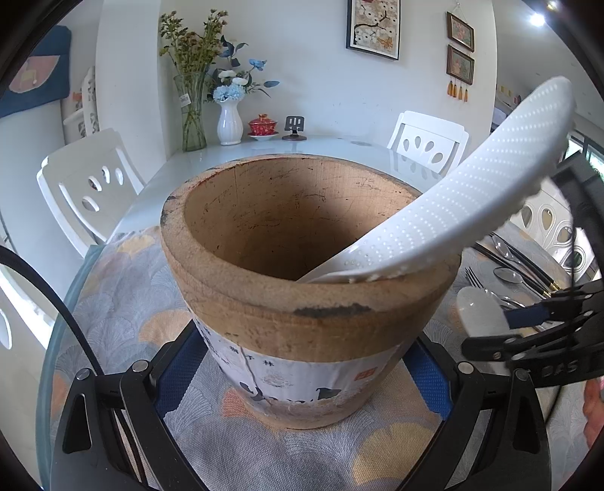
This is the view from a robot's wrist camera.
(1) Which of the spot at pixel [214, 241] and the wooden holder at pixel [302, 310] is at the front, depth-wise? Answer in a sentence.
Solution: For the spot at pixel [214, 241] versus the wooden holder at pixel [302, 310], closer to the camera is the wooden holder at pixel [302, 310].
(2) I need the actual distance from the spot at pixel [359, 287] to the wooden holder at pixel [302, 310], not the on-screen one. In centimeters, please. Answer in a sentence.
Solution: As the crow flies, the spot at pixel [359, 287] to the wooden holder at pixel [302, 310] is 1.2 centimeters.
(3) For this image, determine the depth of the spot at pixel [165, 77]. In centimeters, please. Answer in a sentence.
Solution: From the lens, the spot at pixel [165, 77] is about 48.8 centimeters away.
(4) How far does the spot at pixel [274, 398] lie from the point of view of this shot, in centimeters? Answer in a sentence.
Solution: From the lens, the spot at pixel [274, 398] is about 6.5 centimeters away.
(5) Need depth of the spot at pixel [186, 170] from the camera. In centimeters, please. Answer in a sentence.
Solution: The camera is separated from the spot at pixel [186, 170] by 51.0 centimeters.
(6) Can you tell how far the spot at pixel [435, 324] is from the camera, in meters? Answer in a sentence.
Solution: Looking through the camera, the spot at pixel [435, 324] is about 0.166 meters away.
